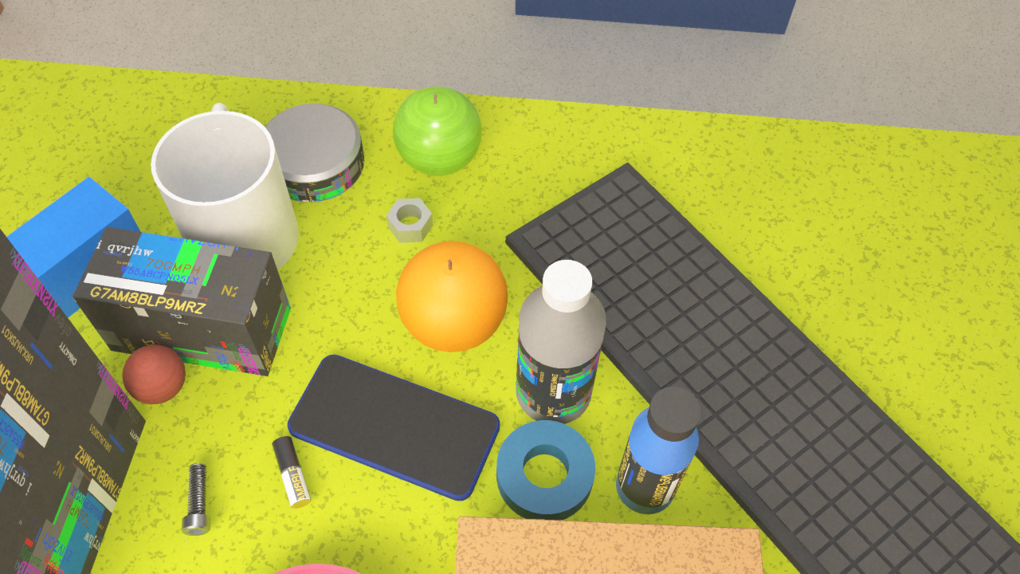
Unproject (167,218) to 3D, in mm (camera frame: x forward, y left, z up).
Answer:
(792, 283, 56)

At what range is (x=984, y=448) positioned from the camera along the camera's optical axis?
697 millimetres

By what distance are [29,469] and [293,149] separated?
33.9 cm

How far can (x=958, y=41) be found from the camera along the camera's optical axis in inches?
80.67

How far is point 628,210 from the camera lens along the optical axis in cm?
78.3

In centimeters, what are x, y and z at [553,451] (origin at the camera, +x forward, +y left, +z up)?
(68.1, -3.1, -11.7)

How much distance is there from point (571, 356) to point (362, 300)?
21.5 cm

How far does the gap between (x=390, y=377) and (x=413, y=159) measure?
0.186 metres

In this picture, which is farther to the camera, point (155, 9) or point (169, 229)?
point (155, 9)

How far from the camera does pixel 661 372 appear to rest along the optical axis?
0.706 m

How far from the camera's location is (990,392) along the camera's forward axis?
2.364 ft

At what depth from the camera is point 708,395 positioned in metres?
0.697

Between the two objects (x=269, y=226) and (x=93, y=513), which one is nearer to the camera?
(x=93, y=513)

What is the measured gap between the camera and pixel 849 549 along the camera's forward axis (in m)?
0.639

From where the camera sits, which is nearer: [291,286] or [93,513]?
[93,513]

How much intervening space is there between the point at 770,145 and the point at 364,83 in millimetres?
1266

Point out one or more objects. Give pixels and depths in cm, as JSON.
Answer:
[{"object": "battery", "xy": [291, 472], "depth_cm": 66.4}, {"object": "nut", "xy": [409, 210], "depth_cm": 79.0}]

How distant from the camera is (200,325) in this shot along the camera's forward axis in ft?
2.173
